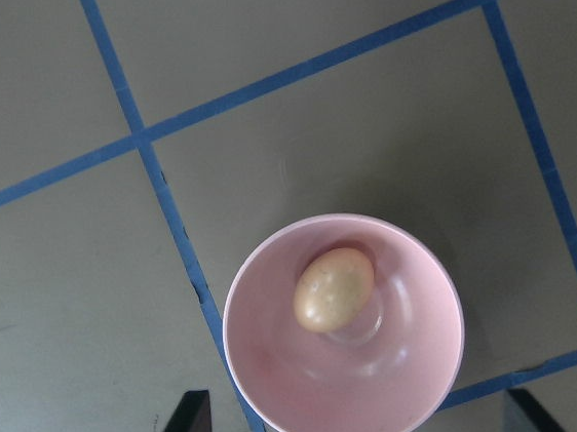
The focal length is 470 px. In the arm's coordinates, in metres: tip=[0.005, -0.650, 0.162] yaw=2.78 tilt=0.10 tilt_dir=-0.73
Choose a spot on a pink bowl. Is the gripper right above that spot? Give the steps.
Pink bowl: pixel (385, 403)
Going straight down, the gripper lands at: (355, 310)
Error right in the image: about 0.018 m
Error up in the image: about -0.056 m
Image right, in the arm's axes = (cos(yaw), sin(yaw)) = (cos(2.78), sin(2.78)) = (-0.935, 0.354)
Image up, in the arm's axes = (-sin(yaw), cos(yaw)) = (-0.354, -0.935)
Move = error right * image right + error up * image up = 0.018 * (-0.935, 0.354) + (-0.056) * (-0.354, -0.935) = (0.003, 0.059) m
New position = tip + move = (0.005, -0.650) + (0.003, 0.059) = (0.008, -0.591) m
Distance to move = sqrt(0.003^2 + 0.059^2) = 0.059 m
Lined up (within 0.02 m)? 0.059 >= 0.02, so no
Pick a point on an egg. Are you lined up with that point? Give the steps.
Egg: pixel (334, 288)
Going straight down, the gripper lands at: (355, 310)
Error right in the image: about -0.013 m
Error up in the image: about 0.013 m
Image right, in the arm's axes = (cos(yaw), sin(yaw)) = (cos(2.78), sin(2.78)) = (-0.935, 0.354)
Image up, in the arm's axes = (-sin(yaw), cos(yaw)) = (-0.354, -0.935)
Move = error right * image right + error up * image up = -0.013 * (-0.935, 0.354) + 0.013 * (-0.354, -0.935) = (0.008, -0.017) m
New position = tip + move = (0.005, -0.650) + (0.008, -0.017) = (0.013, -0.667) m
Distance to move = sqrt(0.008^2 + (-0.017)^2) = 0.019 m
Lined up (within 0.02 m)? 0.019 < 0.02, so yes
